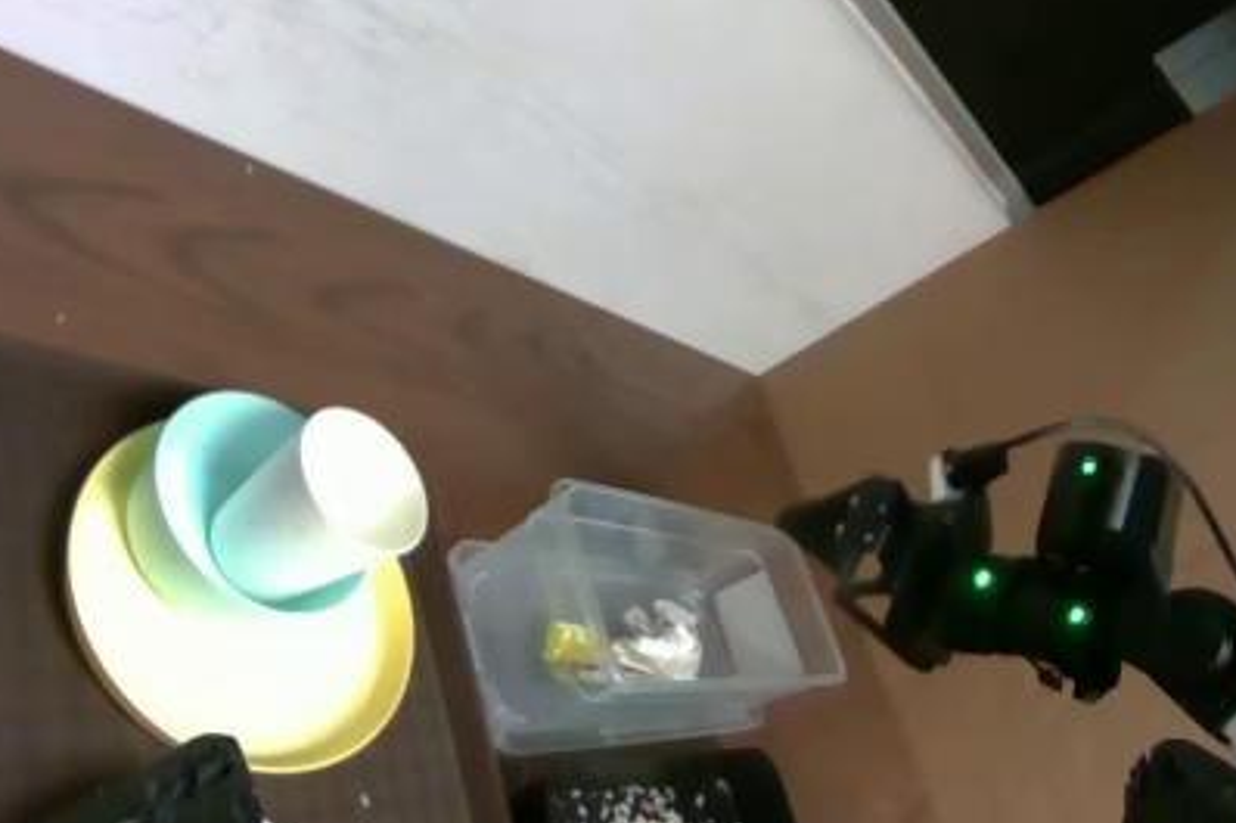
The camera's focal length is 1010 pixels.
[request] is the plate located at (x=296, y=687) down or up from the cup in the frame
[reply] down
[request] Is the cup narrow enough to fit in a gripper that opens to 9.5 cm? (Y/N)
[reply] Y
